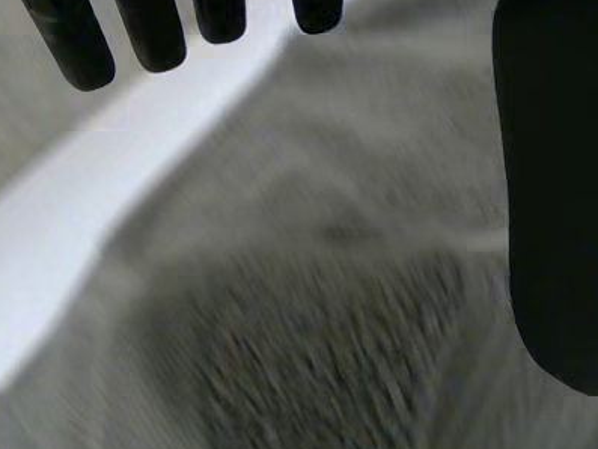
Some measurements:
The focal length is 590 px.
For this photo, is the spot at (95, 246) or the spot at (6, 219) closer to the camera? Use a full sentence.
Of the spot at (95, 246) and the spot at (6, 219), the shallower in depth is the spot at (95, 246).
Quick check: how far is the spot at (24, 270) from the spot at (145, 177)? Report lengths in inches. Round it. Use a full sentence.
A string stretched from the spot at (24, 270) to the spot at (145, 177) would measure 5 in.
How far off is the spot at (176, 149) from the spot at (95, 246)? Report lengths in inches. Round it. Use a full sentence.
The spot at (176, 149) lies at a distance from the spot at (95, 246) of about 4 in.
